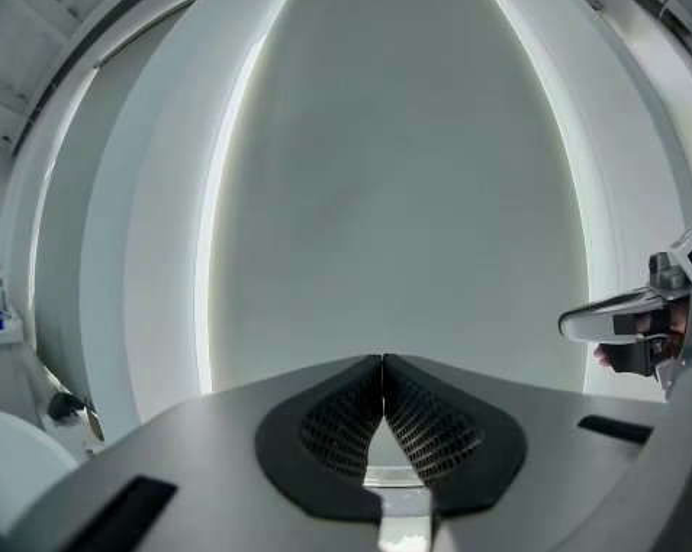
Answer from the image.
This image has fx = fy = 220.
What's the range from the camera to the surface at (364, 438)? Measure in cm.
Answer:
10.0 centimetres.
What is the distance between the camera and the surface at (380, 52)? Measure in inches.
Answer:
14.9 inches.
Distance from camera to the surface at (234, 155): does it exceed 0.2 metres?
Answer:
Yep.
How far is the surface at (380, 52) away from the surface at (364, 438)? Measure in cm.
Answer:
69.4 centimetres.
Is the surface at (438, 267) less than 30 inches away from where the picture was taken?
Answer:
Yep.
